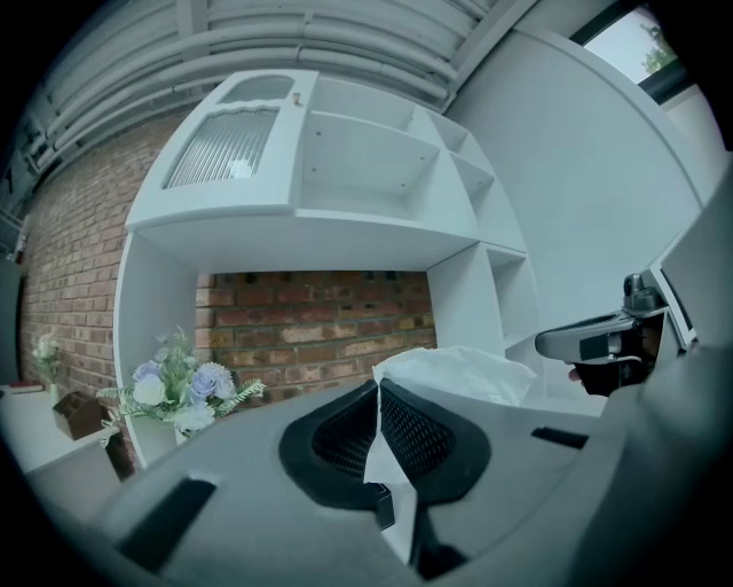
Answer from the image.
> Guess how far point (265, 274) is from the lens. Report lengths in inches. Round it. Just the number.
18
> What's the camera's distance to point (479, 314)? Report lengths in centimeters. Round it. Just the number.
38
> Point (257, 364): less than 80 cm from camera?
yes
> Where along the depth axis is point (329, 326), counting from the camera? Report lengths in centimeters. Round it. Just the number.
50
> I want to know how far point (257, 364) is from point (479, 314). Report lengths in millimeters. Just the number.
596
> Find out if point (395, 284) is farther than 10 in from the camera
yes
